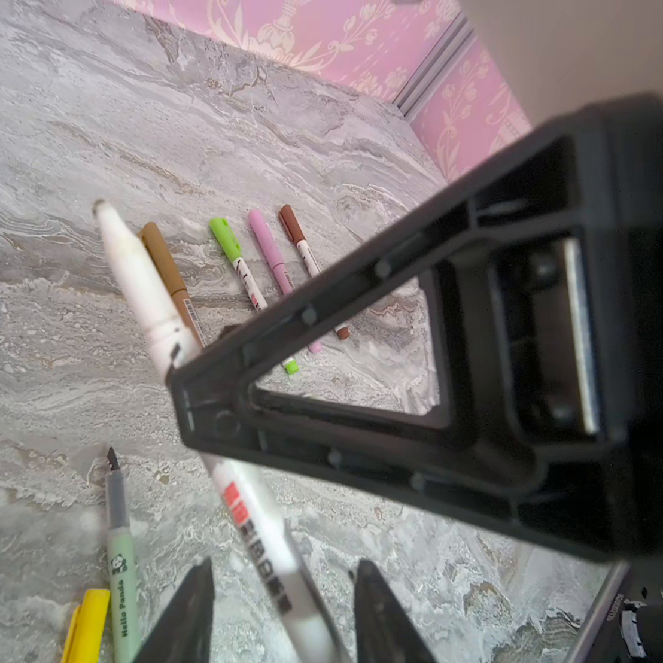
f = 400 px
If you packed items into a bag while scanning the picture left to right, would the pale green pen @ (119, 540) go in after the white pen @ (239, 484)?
No.

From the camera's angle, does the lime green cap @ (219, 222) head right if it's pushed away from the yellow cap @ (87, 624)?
Yes.

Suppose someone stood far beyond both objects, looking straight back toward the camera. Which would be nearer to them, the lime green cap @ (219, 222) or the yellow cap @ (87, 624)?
The lime green cap.

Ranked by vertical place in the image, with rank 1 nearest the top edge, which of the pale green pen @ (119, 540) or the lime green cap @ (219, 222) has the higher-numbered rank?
The pale green pen.

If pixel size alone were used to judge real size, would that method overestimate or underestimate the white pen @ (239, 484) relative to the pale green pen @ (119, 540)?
Overestimate.

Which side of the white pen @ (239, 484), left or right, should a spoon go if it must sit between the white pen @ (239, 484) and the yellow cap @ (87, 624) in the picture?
Left.

